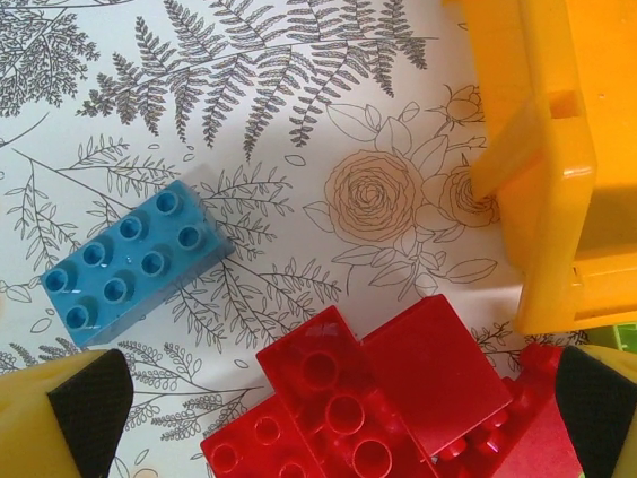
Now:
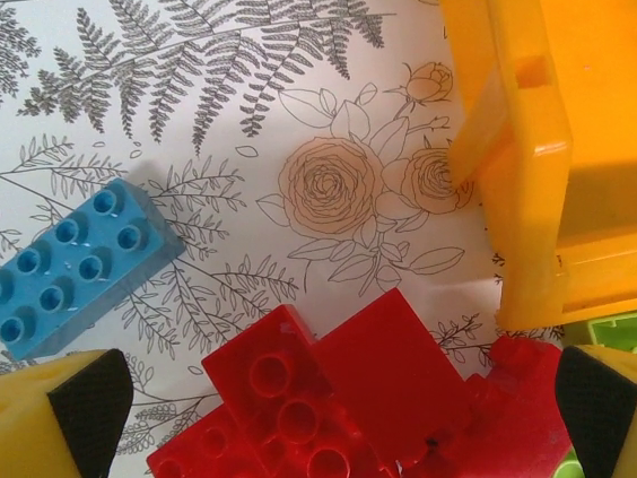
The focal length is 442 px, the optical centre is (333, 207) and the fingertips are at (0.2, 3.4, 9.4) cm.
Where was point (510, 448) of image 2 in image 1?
[543, 446]
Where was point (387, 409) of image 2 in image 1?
[432, 405]
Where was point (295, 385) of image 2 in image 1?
[341, 381]
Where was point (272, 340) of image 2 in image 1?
[322, 338]
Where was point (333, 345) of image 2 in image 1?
[380, 344]
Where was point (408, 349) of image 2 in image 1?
[452, 351]
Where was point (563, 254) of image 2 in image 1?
[578, 267]
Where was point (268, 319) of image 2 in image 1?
[318, 318]
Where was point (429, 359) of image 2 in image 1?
[471, 362]
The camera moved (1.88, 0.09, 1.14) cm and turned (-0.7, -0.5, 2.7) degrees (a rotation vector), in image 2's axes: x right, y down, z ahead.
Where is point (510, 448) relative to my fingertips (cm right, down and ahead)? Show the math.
Match in image 1: (543, 446)
Lens distortion: small
With the camera's turn undone = (543, 446) rotated by (0.7, 0.5, -2.7) degrees = (557, 430)
Parallax in x = 557 - 510 = 47 px
Pixels from centre = 557 - 333 = 224 px
Depth = (focal length × move right - pixels from centre × move ahead) / parallax = (442 × 1.88 - 224 × 1.14) / 47 = (830.96 - 255.36) / 47 = 575.6 / 47 = 12.2 cm
Right of the camera = (x - centre x) × depth / focal length = (510 - 333) × 12.2 / 442 = 4.9 cm
Down from the camera = (y - centre y) × depth / focal length = (448 - 207) × 12.2 / 442 = 6.7 cm
Offset = (right, down, depth) - fingertips = (4.9, 6.7, 12.2) - (0.2, 3.4, 9.4) = (4.7, 3.3, 2.8) cm
Would closing now pinch that exact spot? no
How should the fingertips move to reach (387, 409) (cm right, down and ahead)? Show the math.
Match in image 1: (432, 405)
Lens distortion: small
With the camera's turn undone = (432, 405) rotated by (0.7, 0.5, -2.7) degrees = (445, 394)
Parallax in x = 445 - 387 = 58 px
Pixels from centre = 445 - 333 = 112 px
Depth = (focal length × move right - pixels from centre × move ahead) / parallax = (442 × 1.88 - 112 × 1.14) / 58 = (830.96 - 127.68) / 58 = 703.28 / 58 = 12.1 cm
Right of the camera = (x - centre x) × depth / focal length = (387 - 333) × 12.1 / 442 = 1.5 cm
Down from the camera = (y - centre y) × depth / focal length = (409 - 207) × 12.1 / 442 = 5.5 cm
Offset = (right, down, depth) - fingertips = (1.5, 5.5, 12.1) - (0.2, 3.4, 9.4) = (1.3, 2.1, 2.7) cm
Would closing now pinch that exact spot? no
